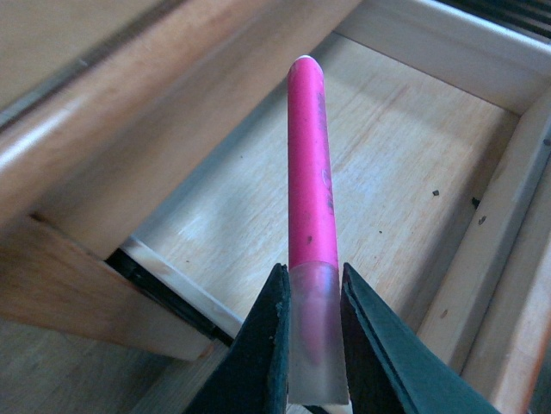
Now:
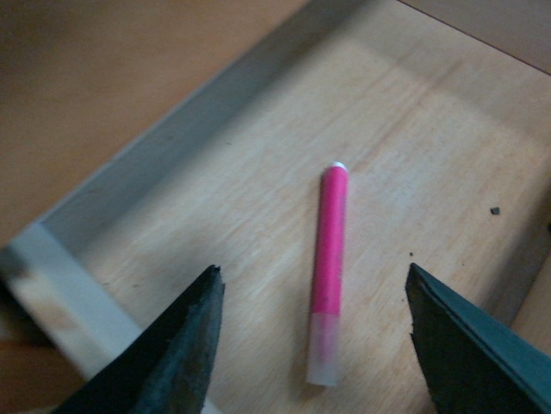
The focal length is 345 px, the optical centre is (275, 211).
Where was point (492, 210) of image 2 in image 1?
[434, 192]
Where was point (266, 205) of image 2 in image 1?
[273, 200]
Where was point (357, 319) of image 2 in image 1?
hidden
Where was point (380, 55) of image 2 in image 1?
[346, 85]
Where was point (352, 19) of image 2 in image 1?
[324, 58]
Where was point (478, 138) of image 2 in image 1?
[421, 142]
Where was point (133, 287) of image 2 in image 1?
[184, 263]
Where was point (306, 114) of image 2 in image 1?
hidden
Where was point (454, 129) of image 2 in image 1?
[404, 137]
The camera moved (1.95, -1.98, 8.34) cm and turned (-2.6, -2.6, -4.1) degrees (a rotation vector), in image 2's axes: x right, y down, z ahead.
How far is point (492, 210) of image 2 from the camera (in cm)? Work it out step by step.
In image 1: (434, 192)
Lens distortion: small
Corrected for the turn = (434, 192) rotated by (2.6, 2.6, 4.1) degrees = (455, 188)
Parallax in x = 455 - 492 = -37 px
Pixels from centre = 455 - 275 = 180 px
Depth = (focal length * move right - pixels from centre * move ahead) / parallax = (345 * 1.95 - 180 * 8.34) / (-37) = (672.75 - 1501.2) / (-37) = -828.45 / (-37) = 22.4 cm
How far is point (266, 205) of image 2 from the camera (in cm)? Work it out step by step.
In image 1: (273, 200)
Lens distortion: small
Corrected for the turn = (273, 200) rotated by (2.6, 2.6, 4.1) degrees = (290, 185)
Parallax in x = 290 - 266 = 24 px
Pixels from centre = 290 - 275 = 15 px
Depth = (focal length * move right - pixels from centre * move ahead) / parallax = (345 * 1.95 - 15 * 8.34) / 24 = (672.75 - 125.1) / 24 = 547.65 / 24 = 22.8 cm
